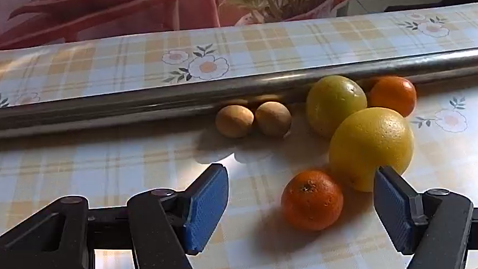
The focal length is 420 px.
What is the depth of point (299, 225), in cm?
24.2
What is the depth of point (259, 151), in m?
0.305
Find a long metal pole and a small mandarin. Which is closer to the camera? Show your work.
Long metal pole: pixel (252, 86), depth ≈ 32.7 cm
Small mandarin: pixel (311, 199), depth ≈ 24.0 cm
Compare the depths: 24.0 < 32.7
Answer: small mandarin
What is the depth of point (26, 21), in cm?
48.2
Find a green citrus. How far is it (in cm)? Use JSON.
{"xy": [336, 105], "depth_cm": 30.1}
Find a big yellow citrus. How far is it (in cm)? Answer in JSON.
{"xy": [372, 148], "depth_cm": 25.5}
